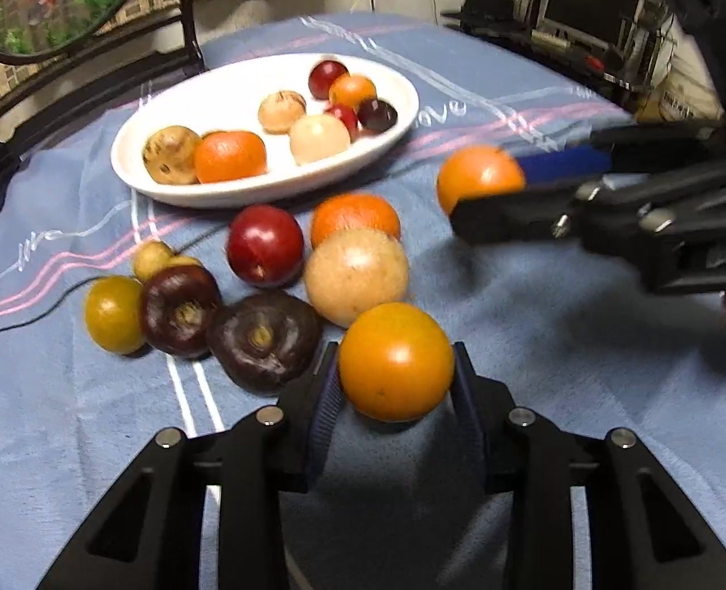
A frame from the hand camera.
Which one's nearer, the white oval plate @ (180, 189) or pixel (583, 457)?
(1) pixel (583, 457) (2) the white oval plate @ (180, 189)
1
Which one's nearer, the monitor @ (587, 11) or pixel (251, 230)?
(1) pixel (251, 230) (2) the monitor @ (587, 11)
1
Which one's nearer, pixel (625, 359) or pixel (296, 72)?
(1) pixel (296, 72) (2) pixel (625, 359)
2
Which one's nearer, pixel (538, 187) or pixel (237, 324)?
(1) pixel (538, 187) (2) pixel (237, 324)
1
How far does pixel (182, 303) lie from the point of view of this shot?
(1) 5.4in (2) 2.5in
1
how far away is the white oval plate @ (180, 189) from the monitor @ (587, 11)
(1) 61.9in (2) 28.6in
1
